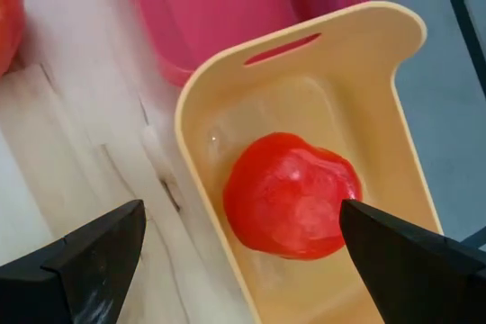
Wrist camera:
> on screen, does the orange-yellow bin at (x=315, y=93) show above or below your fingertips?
Above
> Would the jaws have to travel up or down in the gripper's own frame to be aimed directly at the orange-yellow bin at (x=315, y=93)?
Up
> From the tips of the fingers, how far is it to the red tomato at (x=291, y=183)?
Approx. 0.058m
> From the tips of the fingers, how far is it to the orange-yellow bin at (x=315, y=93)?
Approx. 0.146m
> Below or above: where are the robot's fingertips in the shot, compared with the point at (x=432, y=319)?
Above
